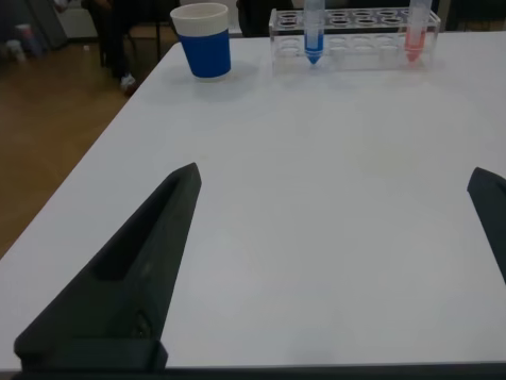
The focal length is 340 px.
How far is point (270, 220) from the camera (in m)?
0.300
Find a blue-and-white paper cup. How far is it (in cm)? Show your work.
Pixel: (200, 19)
Edges: (181, 42), (228, 40)
Span in pixels = sqrt((228 - 181)**2 + (42 - 40)**2) = 47 px
Physical span ~ 6.2 cm
Depth = focal length * physical span / span in pixels = 340 * 6.2 / 47 = 44.9 cm
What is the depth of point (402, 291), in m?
0.247
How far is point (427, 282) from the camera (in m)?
0.252
